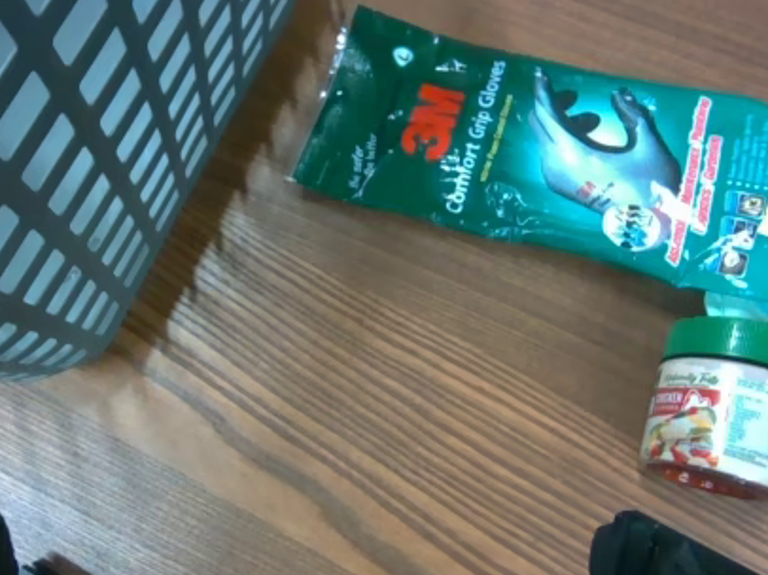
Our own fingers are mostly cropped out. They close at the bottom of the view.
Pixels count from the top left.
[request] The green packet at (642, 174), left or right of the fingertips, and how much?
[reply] Right: 0.197 m.
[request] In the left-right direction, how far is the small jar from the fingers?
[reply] Right: 0.205 m.
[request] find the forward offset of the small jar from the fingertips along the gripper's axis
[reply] 0.181 m.
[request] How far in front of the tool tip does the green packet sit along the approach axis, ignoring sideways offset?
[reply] 0.300 m.
